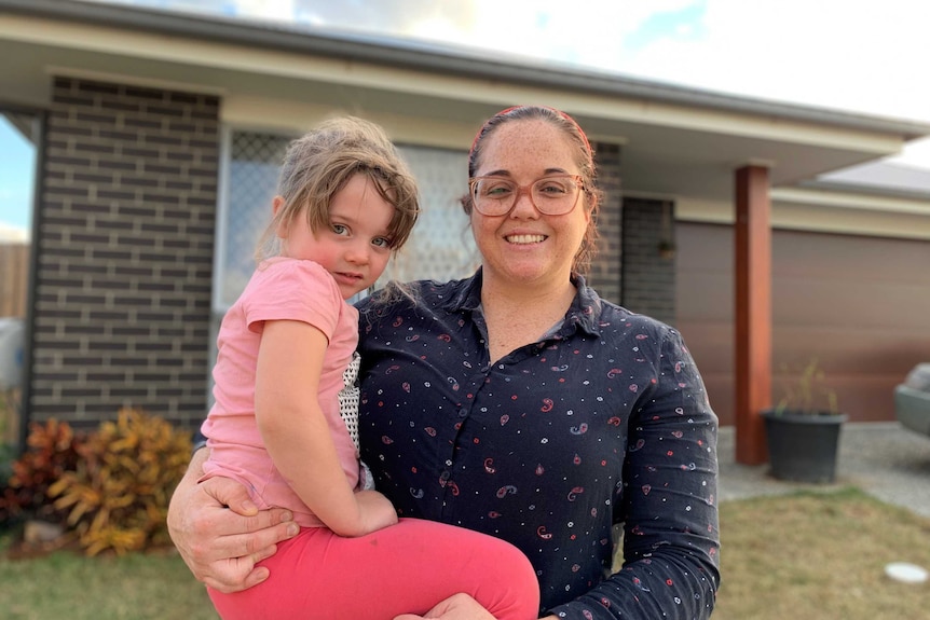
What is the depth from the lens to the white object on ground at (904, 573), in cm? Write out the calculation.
Opposite edges: (884, 568), (929, 576)
Physical size across the view ≈ 28.1 cm
Size in pixels = sqrt((929 - 884)^2 + (576 - 568)^2) = 46 px
Focal length ≈ 630 px
Depth = focal length * physical size / size in pixels = 630 * 28.1 / 46 = 384.8 cm
